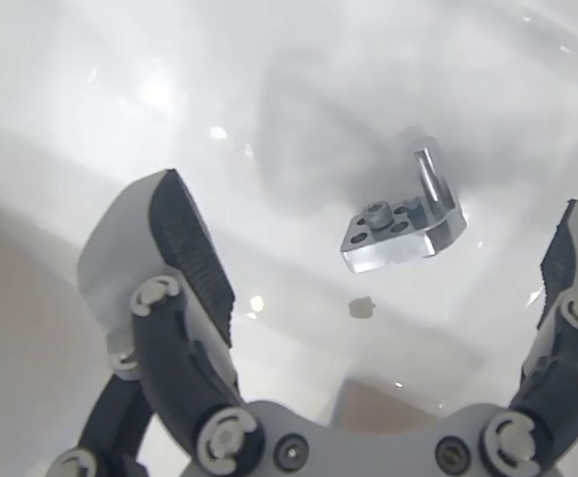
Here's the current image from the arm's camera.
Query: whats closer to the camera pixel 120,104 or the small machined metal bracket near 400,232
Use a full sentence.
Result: Pixel 120,104 and the small machined metal bracket near 400,232 differ in depth, and the closer of them is the small machined metal bracket near 400,232.
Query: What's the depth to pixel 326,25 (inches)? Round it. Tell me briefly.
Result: Pixel 326,25 sits 5 in from the camera.
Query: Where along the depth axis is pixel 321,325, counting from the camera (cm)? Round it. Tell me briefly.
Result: The distance from the camera to pixel 321,325 is 19 cm.
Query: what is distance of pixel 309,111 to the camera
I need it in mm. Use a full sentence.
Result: In this image, the depth of pixel 309,111 is roughly 133 mm.
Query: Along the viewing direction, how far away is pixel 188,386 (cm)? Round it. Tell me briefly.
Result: Looking through the camera, pixel 188,386 is about 8 cm away.
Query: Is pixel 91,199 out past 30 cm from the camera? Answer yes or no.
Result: No
